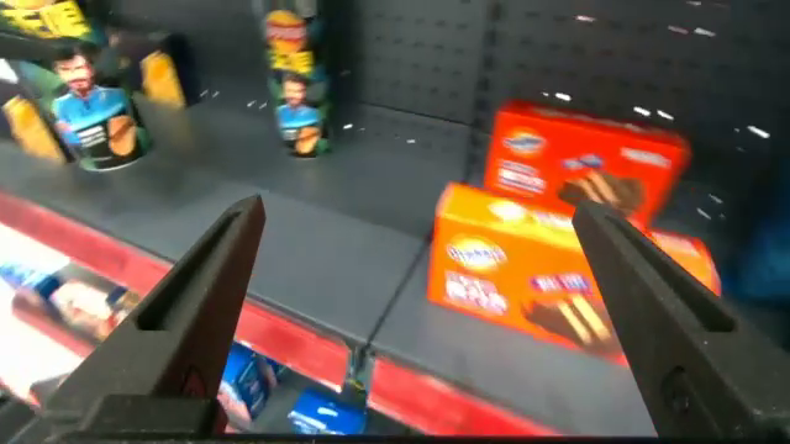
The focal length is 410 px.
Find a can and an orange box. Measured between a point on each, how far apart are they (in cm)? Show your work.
Can: pixel (291, 25), depth ≈ 41.9 cm
Orange box: pixel (511, 273), depth ≈ 29.7 cm
Difference across the image ≈ 30.9 cm
Depth difference = 41.9 - 29.7 = 12.2 cm
Distance = √(difference across the image² + depth difference²) = √(30.9² + 12.2²) = 33.2 cm
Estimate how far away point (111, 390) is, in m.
0.065
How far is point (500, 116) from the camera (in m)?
0.429
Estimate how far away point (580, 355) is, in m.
0.323
